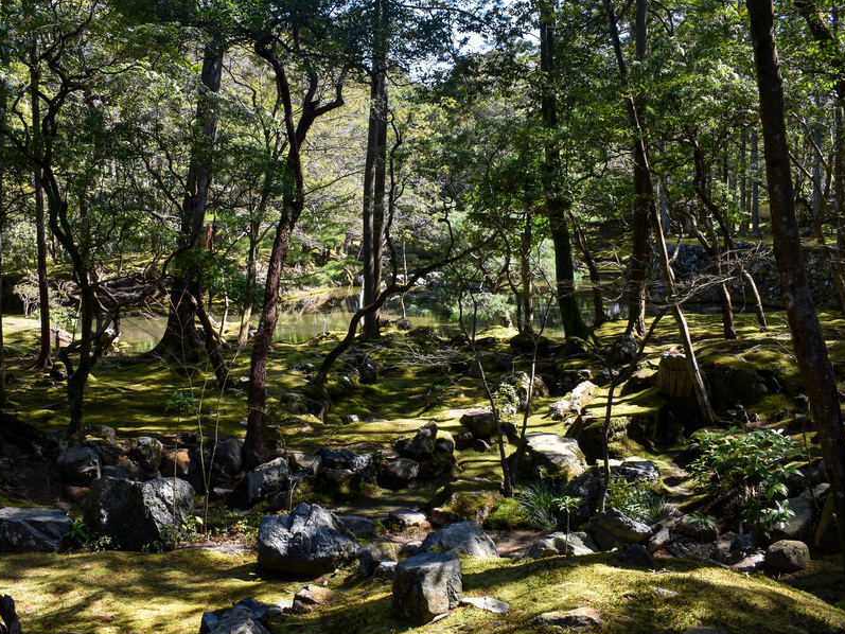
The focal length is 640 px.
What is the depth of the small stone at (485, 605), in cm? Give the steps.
Opposite edges: (462, 597), (509, 611)
Actual size ≈ 21.1 cm
Size in the image = √((509 - 462)² + (611 - 597)²) = 49 px
Distance = focal length · actual size / size in the image = 640 · 21.1 / 49 = 275.6 cm
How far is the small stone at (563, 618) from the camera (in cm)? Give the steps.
Opposite edges: (533, 619), (600, 615)
Actual size ≈ 25.5 cm
Size in the image = √((600 - 533)² + (619 - 615)²) = 67 px
Distance = focal length · actual size / size in the image = 640 · 25.5 / 67 = 243.6 cm
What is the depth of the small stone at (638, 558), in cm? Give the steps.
Opposite edges: (616, 555), (656, 563)
Actual size ≈ 19.7 cm
Size in the image = √((656 - 616)² + (563 - 555)²) = 41 px
Distance = focal length · actual size / size in the image = 640 · 19.7 / 41 = 307.5 cm
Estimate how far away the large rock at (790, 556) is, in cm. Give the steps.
Opposite edges: (765, 556), (810, 556)
Actual size ≈ 29.3 cm
Size in the image = 810 - 765 = 45 px
Distance = focal length · actual size / size in the image = 640 · 29.3 / 45 = 416.7 cm
